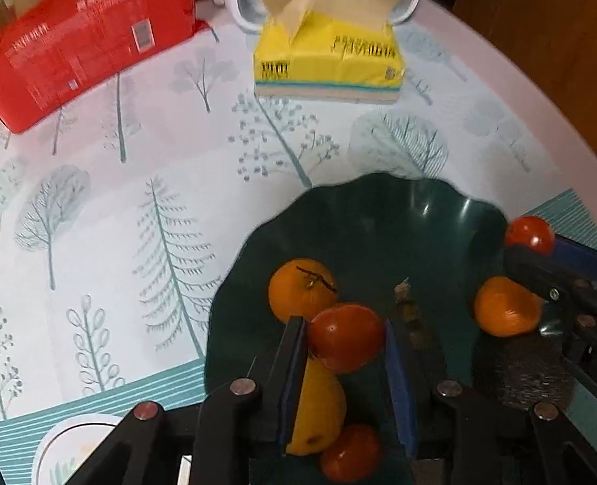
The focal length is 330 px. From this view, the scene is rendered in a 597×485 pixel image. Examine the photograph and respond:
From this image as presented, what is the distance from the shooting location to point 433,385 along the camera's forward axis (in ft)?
0.25

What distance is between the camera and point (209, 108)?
0.28 metres

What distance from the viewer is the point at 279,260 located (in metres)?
0.20

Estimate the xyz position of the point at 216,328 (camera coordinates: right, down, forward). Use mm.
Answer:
(-46, 47, 171)

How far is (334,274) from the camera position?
8.01 inches

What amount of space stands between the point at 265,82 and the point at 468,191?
203 millimetres

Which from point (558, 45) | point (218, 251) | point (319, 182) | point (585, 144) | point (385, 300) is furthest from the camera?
point (558, 45)

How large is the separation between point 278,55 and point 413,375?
0.26 metres

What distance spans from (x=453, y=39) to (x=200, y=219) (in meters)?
0.42

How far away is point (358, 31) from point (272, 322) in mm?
254

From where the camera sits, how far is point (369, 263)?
8.14 inches

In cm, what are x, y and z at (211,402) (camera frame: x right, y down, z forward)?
(-2.5, 4.2, 7.8)

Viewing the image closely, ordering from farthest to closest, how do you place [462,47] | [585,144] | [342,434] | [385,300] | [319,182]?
[462,47] → [585,144] → [319,182] → [385,300] → [342,434]

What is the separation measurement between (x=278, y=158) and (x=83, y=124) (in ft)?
0.75

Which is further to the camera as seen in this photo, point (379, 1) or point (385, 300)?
point (379, 1)

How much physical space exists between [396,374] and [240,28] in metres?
0.42

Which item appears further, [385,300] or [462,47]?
[462,47]

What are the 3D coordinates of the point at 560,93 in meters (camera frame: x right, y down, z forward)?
(1.296, -0.775, 1.109)

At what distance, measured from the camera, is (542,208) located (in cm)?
23.8

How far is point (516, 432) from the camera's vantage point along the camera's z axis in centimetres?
5.7

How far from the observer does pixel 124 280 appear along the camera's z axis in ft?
0.68

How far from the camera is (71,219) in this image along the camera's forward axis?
22.9 centimetres

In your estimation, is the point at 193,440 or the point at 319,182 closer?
the point at 193,440
